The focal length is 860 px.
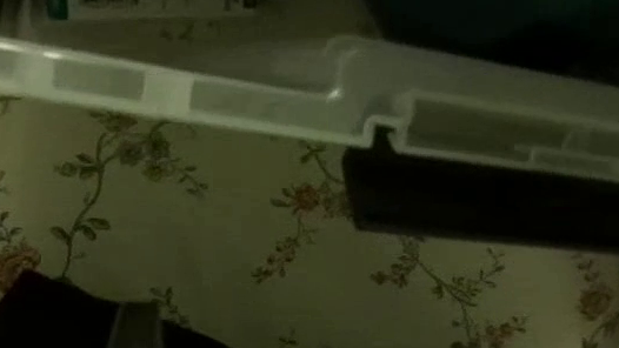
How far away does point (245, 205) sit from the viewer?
44.4cm

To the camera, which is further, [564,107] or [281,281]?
[281,281]

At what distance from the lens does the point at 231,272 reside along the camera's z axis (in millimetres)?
441

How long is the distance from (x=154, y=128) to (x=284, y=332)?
12.6 cm

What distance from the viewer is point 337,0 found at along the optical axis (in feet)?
1.520

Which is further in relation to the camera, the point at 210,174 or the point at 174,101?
the point at 210,174

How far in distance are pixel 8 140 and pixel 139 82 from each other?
9.48 inches

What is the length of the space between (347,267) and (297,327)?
43 mm

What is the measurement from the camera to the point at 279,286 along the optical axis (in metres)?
0.451

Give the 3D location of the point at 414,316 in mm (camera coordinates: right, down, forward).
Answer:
(58, 80, 482)

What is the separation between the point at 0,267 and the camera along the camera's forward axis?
0.394m

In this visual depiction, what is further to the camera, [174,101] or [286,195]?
[286,195]

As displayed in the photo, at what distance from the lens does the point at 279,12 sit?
45.3 cm

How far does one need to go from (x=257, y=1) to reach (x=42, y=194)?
0.146 m

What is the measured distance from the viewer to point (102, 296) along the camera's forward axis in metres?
0.413

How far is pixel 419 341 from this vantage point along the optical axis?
48.3 cm

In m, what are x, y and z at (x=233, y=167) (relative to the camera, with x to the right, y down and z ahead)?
(-0.039, -0.003, 0.442)

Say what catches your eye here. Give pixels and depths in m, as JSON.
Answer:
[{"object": "black latch", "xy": [525, 203], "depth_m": 0.237}]
